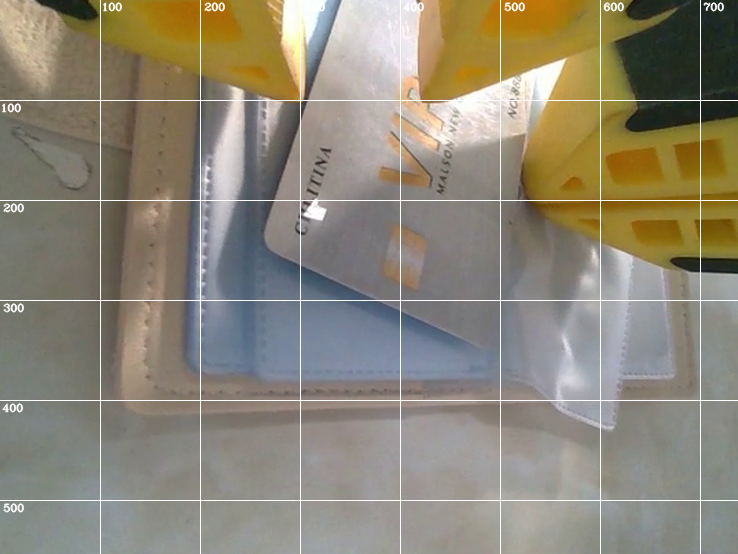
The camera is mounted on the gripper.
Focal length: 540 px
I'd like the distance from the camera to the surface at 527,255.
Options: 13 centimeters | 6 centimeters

13 centimeters

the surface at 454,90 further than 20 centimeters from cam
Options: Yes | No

No

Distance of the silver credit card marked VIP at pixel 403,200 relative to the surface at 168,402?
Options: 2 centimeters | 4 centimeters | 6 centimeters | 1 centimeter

6 centimeters

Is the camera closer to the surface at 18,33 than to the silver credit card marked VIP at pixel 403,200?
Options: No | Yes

Yes

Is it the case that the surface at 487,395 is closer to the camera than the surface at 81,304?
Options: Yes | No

No

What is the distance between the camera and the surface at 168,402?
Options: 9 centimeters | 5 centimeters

9 centimeters

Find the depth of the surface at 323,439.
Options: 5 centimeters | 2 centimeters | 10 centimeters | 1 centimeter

10 centimeters

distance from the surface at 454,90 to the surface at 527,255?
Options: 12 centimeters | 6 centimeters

6 centimeters

